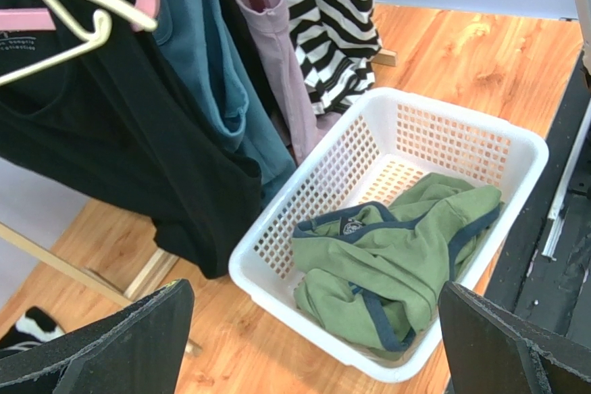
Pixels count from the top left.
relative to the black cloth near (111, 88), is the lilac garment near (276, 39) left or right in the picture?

Right

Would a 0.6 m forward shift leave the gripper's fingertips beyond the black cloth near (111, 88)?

Yes

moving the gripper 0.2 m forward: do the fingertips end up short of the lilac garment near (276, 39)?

Yes

